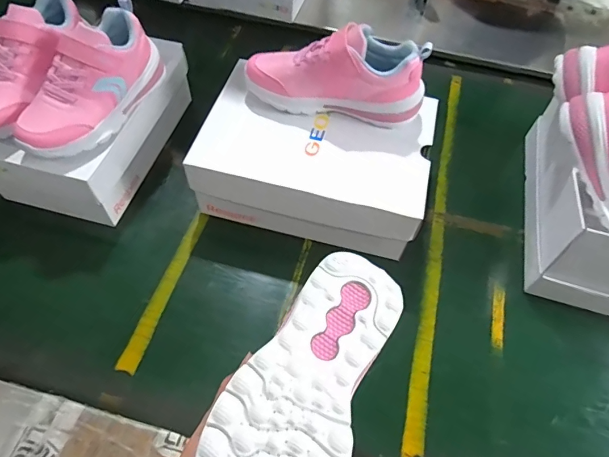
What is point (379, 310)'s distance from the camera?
35.8 centimetres

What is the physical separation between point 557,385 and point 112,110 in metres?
0.679

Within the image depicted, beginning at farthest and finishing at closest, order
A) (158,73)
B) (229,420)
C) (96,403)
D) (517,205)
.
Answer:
(517,205)
(158,73)
(96,403)
(229,420)

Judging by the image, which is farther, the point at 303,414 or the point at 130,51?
the point at 130,51

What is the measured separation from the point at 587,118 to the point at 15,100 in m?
0.731

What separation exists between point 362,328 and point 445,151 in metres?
0.500

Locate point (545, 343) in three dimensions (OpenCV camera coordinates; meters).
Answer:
(0.326, 0.156, 0.583)

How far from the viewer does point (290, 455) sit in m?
0.282

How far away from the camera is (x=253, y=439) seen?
0.282 metres

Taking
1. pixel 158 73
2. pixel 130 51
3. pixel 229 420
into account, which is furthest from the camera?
pixel 158 73

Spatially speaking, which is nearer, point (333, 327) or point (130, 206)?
point (333, 327)

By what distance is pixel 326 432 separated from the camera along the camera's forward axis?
291 millimetres

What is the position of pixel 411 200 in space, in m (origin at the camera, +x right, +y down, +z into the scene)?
(0.135, -0.036, 0.545)

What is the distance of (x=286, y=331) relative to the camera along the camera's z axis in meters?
0.329

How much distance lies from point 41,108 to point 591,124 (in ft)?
2.260

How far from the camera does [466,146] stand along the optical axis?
921 millimetres

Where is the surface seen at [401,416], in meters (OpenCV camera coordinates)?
(0.116, 0.224, 0.515)

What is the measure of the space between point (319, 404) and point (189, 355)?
0.996 ft

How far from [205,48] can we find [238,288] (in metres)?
0.635

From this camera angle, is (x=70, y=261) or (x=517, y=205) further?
(x=517, y=205)

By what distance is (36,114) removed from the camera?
530mm

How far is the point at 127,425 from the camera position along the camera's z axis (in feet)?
1.538

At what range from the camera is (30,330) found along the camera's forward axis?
558 mm
